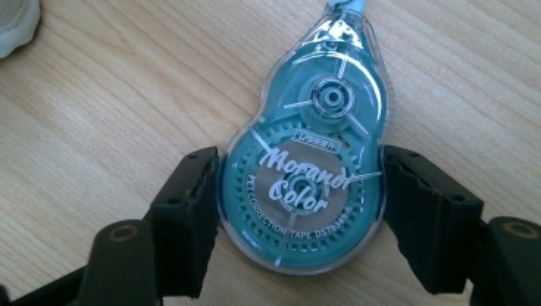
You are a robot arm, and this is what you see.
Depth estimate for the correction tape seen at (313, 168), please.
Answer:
8.1 centimeters.
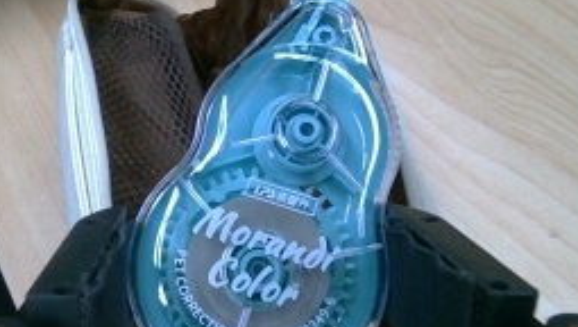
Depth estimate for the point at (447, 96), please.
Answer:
27.8 centimeters.
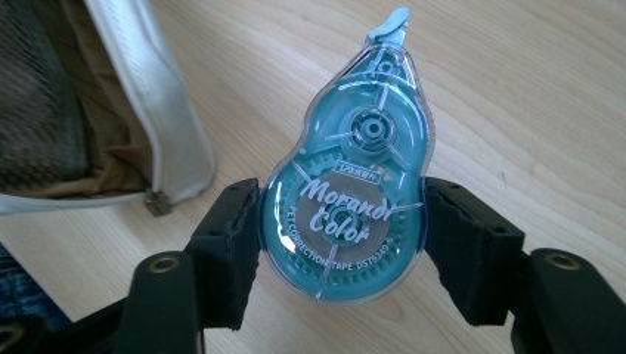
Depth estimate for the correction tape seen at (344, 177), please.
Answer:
8.8 centimeters.
